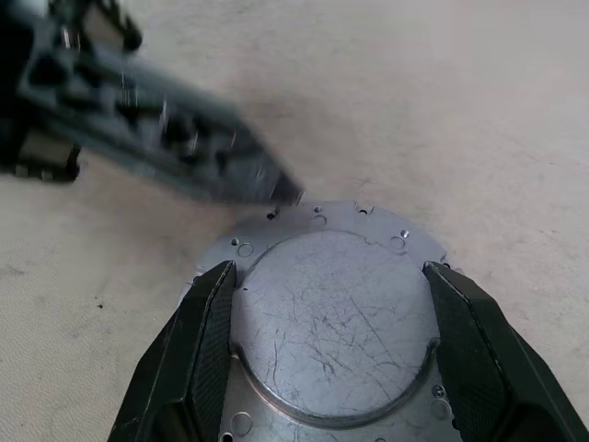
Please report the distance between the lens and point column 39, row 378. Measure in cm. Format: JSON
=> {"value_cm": 12.4}
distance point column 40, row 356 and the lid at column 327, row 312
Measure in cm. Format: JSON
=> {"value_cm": 10.6}
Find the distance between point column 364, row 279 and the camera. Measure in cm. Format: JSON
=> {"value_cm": 10.2}
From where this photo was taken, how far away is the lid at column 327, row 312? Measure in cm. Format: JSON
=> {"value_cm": 9.7}
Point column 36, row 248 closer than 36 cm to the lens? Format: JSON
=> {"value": true}
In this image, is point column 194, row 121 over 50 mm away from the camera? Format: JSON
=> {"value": true}
